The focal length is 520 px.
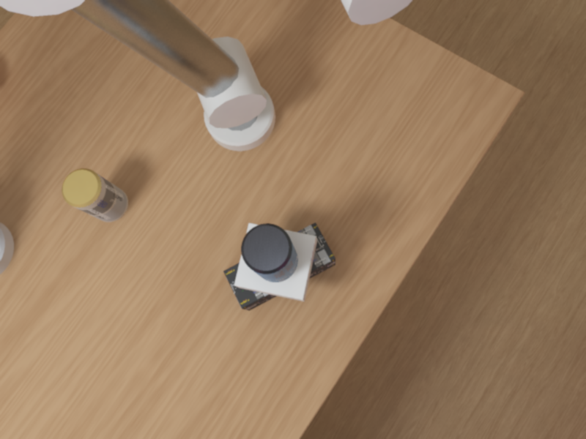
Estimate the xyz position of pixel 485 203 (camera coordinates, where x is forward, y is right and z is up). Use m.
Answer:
(1.763, 0.656, 0.056)

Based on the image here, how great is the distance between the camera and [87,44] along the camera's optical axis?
3.362 feet

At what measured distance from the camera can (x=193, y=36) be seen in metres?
0.657

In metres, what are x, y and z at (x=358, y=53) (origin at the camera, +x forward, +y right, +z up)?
(0.978, 0.124, 0.314)

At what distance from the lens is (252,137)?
3.019 feet

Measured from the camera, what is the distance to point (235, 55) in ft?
2.609

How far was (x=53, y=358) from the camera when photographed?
897 millimetres

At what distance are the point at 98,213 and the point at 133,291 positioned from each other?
0.151 meters

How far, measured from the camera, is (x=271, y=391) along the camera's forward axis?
33.82 inches

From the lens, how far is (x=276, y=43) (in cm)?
99.5

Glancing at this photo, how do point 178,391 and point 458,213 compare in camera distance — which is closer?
point 178,391

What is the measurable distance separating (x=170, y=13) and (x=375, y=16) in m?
0.245

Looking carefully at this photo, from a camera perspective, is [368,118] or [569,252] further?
[569,252]

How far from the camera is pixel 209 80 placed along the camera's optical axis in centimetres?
73.0

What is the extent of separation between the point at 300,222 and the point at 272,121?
0.625ft

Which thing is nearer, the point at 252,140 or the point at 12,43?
the point at 252,140

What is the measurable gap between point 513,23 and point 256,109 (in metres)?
1.475
